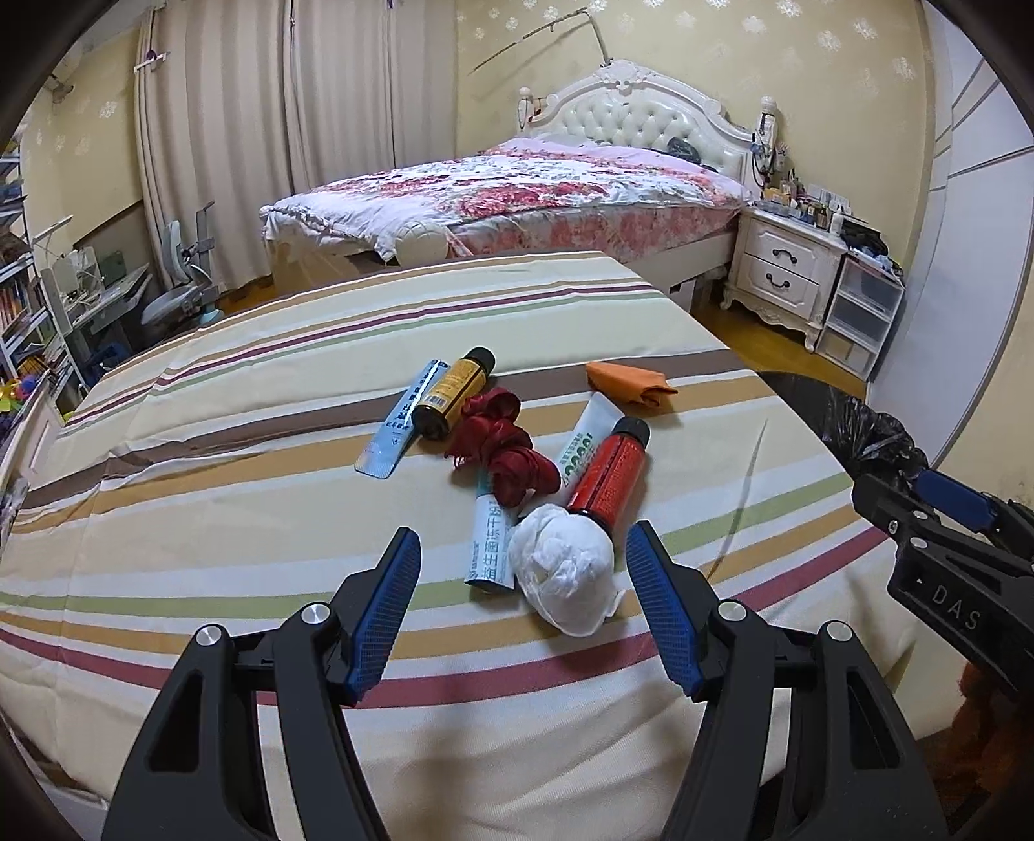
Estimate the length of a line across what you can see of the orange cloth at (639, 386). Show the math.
True size ~ 5.5 cm
Edges: (586, 376), (675, 394)
Apparent size = sqrt((675 - 586)**2 + (394 - 376)**2) = 91 px
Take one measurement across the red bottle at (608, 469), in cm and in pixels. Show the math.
True size ~ 2.4 cm
Edges: (591, 461), (637, 484)
Apparent size = sqrt((637 - 591)**2 + (484 - 461)**2) = 51 px
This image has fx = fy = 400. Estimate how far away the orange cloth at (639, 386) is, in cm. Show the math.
Depth = focal length * true size / apparent size = 400 * 5.5 / 91 = 24.2 cm
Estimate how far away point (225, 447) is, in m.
0.216
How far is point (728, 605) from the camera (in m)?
0.073
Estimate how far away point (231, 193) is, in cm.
172.2
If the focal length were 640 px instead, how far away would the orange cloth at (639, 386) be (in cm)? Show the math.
Depth = focal length * true size / apparent size = 640 * 5.5 / 91 = 38.7 cm
